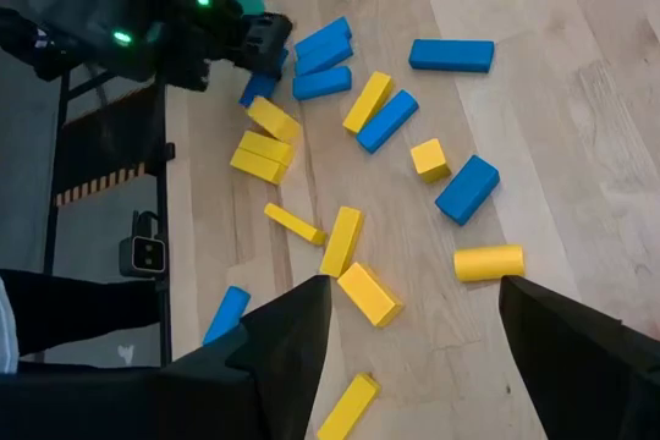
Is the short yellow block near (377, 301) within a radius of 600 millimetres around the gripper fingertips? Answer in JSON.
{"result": true}

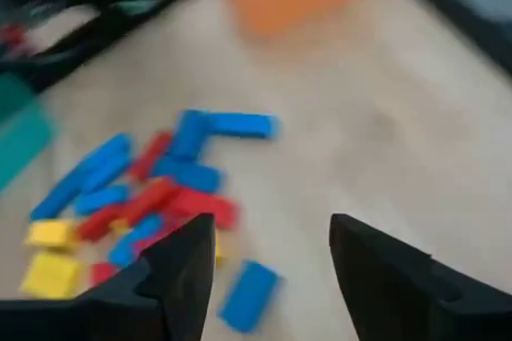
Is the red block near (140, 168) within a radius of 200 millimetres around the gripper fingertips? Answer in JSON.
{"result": false}

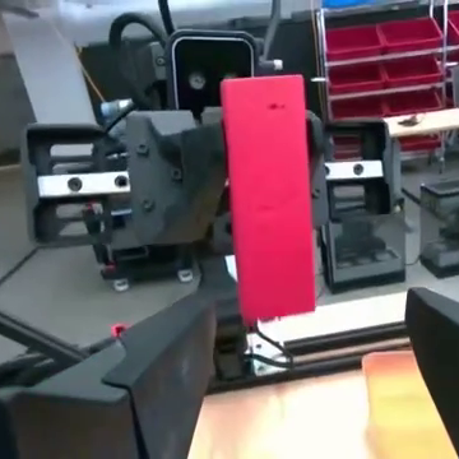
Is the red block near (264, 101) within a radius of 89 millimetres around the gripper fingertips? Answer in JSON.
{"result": true}

